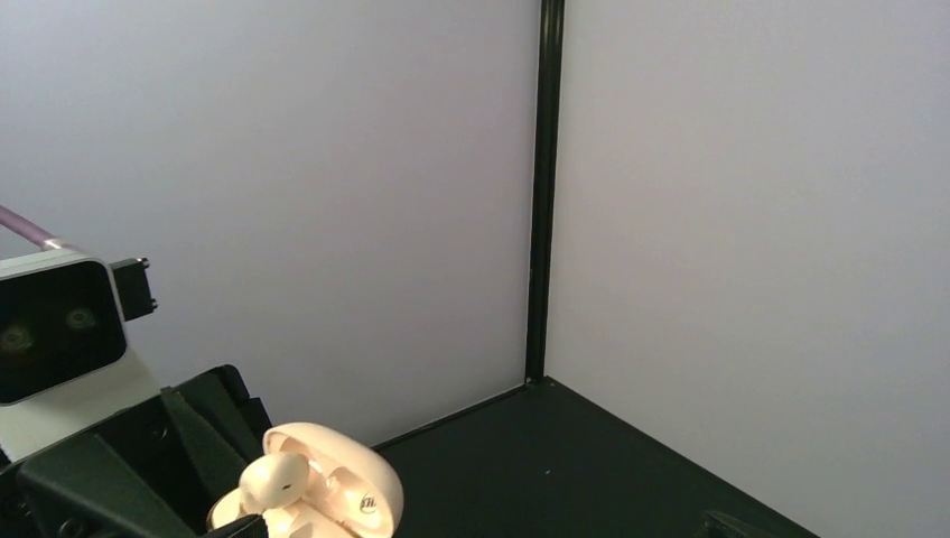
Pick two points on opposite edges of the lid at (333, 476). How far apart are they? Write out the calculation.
True size ~ 2.2 cm
Endpoints: (315, 505), (355, 442)
Size in pixels = sqrt((355 - 315)**2 + (505 - 442)**2) = 75 px
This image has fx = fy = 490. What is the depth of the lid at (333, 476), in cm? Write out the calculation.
Distance = focal length * true size / size in pixels = 490 * 2.2 / 75 = 14.4 cm
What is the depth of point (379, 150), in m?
0.71
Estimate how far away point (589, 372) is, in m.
0.90
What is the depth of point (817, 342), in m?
0.57
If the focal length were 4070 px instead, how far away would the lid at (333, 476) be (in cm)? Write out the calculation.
Distance = focal length * true size / size in pixels = 4070 * 2.2 / 75 = 119.4 cm
